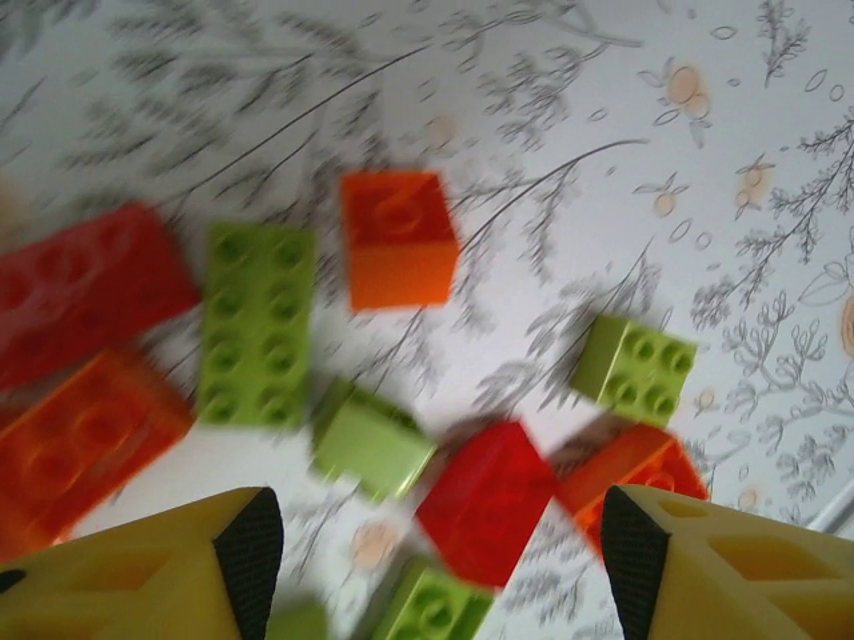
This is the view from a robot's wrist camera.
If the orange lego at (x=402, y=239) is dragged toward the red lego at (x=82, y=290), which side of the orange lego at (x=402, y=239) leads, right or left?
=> left
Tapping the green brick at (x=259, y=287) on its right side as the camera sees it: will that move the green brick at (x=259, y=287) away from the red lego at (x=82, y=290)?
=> no
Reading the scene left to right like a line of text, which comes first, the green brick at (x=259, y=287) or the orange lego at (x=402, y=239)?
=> the green brick
